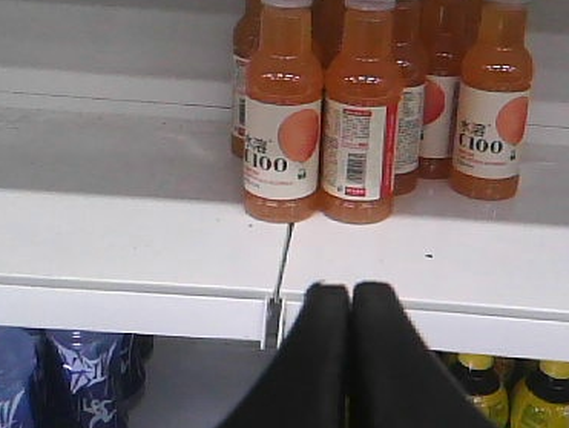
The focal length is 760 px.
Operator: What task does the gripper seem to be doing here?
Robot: It seems to be picking or stocking drinks on a shop shelf.
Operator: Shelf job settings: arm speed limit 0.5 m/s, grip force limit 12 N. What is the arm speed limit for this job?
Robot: The arm speed limit is 0.5 m/s.
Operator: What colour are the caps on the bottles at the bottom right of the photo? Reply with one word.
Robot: Black
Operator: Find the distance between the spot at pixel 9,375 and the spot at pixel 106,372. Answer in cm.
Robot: 11.0
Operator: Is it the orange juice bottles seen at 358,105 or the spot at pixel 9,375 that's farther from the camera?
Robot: spot at pixel 9,375
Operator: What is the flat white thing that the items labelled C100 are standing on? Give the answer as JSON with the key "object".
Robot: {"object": "shelf"}
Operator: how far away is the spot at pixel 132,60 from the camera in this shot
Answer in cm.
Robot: 83.0
